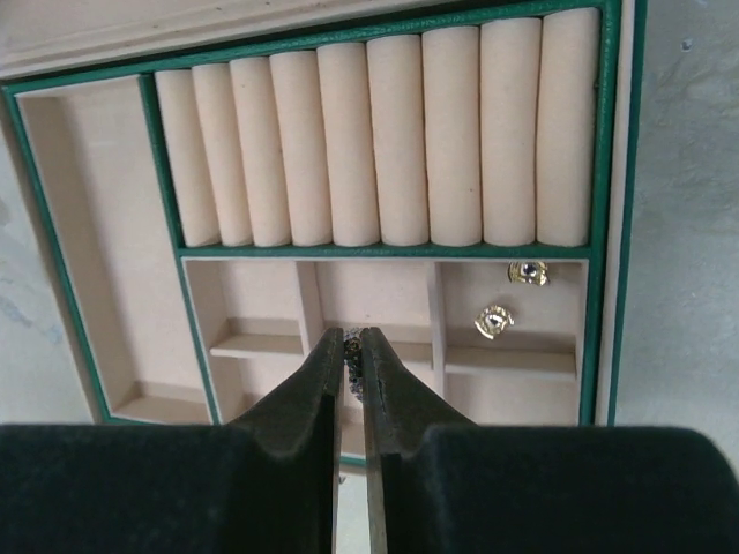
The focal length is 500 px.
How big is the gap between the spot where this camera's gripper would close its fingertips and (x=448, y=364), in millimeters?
42

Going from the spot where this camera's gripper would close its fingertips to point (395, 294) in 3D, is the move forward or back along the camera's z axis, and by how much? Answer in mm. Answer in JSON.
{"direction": "forward", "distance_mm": 36}

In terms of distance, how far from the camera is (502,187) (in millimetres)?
148

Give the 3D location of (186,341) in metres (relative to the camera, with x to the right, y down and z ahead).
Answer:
(-0.084, 0.029, 0.226)

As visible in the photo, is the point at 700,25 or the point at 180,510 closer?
the point at 180,510

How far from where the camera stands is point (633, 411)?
0.214 metres

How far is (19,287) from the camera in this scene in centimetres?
31.7

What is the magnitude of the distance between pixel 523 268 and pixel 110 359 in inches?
7.55

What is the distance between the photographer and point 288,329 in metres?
0.206

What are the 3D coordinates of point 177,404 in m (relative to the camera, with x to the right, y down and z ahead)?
(-0.092, 0.061, 0.236)

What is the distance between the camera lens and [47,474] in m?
0.031

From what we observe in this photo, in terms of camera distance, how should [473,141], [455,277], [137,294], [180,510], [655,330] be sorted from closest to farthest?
1. [180,510]
2. [473,141]
3. [455,277]
4. [655,330]
5. [137,294]

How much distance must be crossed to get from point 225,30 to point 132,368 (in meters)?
0.168

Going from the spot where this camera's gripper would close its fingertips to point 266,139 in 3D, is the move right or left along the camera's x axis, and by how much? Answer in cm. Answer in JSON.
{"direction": "left", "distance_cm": 2.9}

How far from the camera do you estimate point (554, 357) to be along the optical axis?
17.0 centimetres

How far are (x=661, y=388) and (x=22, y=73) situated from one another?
27.7cm

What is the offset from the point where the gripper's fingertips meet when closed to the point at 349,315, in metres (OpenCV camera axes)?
(-0.003, -0.003, 0.046)

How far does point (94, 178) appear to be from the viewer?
214 mm

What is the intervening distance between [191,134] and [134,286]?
88mm

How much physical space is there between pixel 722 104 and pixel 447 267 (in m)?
0.106

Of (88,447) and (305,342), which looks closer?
(88,447)

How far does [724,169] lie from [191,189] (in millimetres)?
188

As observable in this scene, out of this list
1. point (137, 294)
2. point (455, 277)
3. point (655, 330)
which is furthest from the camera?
point (137, 294)

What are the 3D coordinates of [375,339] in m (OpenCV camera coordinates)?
(0.002, 0.016, 0.128)

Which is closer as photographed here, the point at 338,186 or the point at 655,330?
the point at 338,186

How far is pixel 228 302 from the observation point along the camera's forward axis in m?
0.211

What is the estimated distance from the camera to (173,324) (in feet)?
0.741
